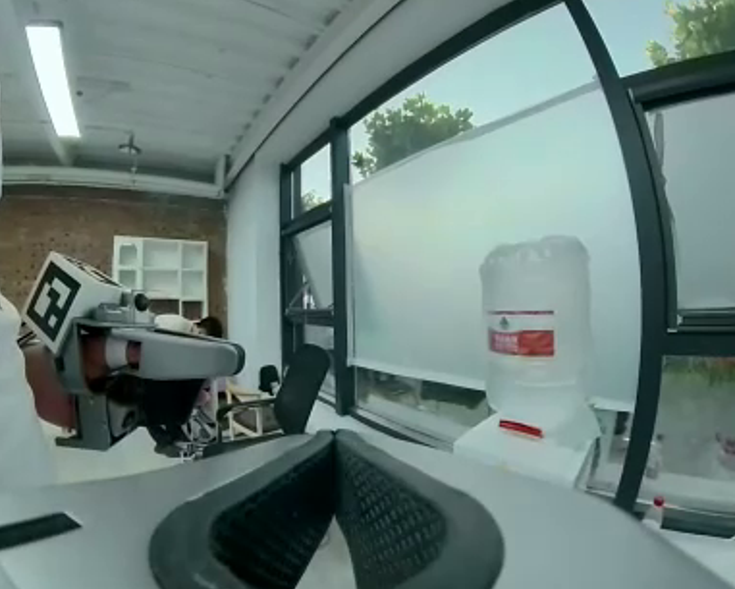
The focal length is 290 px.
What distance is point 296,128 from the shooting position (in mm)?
2179

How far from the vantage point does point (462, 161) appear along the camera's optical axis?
1.367m

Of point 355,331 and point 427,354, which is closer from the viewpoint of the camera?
point 427,354

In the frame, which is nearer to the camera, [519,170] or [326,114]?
[519,170]

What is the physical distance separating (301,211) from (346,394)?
1.694 metres

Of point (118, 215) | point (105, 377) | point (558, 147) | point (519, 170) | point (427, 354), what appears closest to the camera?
point (105, 377)

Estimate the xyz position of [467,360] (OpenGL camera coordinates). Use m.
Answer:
(0.492, -0.319, -1.388)

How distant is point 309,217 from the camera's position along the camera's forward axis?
92.32 inches

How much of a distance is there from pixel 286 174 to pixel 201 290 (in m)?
1.617

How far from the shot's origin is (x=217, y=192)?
3088 mm

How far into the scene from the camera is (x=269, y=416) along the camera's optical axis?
1607 mm

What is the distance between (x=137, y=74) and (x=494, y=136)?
2430 mm

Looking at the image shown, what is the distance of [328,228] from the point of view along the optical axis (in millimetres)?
2245

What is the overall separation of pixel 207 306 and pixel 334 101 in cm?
257.1

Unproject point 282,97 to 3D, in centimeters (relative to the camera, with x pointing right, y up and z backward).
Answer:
(-61.9, 151.4, -190.9)

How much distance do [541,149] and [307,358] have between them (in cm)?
142.0

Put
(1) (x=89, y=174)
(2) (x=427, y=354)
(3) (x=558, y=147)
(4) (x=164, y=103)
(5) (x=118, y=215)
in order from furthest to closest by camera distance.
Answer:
(5) (x=118, y=215) > (1) (x=89, y=174) > (4) (x=164, y=103) > (2) (x=427, y=354) > (3) (x=558, y=147)

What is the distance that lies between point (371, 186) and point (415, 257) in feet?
2.074

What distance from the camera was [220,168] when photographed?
9.840 ft

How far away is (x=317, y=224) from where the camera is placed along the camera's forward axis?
2.342 m

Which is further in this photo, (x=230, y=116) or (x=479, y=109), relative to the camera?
(x=230, y=116)

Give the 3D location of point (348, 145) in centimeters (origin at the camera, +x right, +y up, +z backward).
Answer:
(-13.0, 113.2, -206.8)

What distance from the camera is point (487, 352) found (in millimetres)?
735
